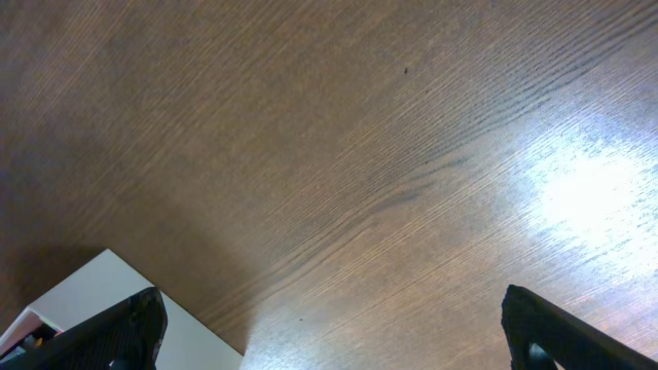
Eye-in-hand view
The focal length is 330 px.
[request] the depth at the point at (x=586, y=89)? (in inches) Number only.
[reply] 10.2
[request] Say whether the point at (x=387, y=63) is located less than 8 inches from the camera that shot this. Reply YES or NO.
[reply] NO
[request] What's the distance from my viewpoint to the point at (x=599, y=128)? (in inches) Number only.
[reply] 10.5
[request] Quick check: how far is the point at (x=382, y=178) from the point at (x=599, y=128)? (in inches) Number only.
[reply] 7.0
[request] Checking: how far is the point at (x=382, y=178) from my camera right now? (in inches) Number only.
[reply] 11.7
